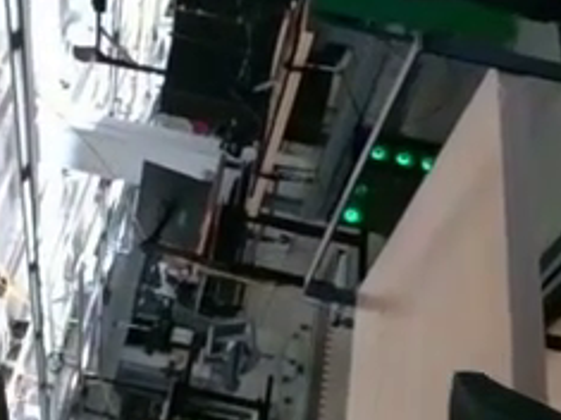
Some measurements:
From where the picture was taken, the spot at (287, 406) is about 3.177 metres away.
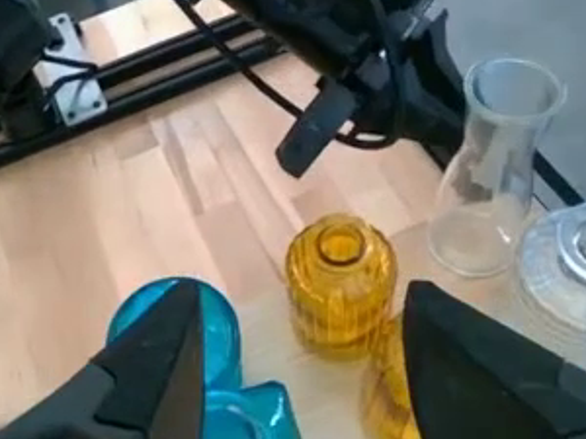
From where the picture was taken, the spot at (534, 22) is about 1.983 metres away.
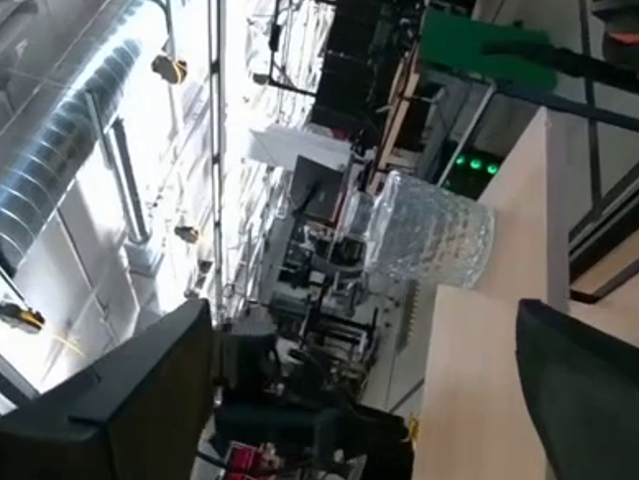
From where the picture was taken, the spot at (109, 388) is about 0.067 metres away.
